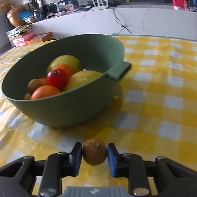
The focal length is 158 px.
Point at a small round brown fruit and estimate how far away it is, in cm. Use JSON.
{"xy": [95, 151], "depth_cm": 13.2}
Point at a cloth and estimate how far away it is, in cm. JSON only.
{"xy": [192, 98], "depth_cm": 22.1}
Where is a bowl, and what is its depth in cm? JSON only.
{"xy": [64, 113], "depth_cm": 18.0}
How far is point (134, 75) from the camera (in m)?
0.291
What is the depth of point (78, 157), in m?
0.106
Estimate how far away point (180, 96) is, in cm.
22.8
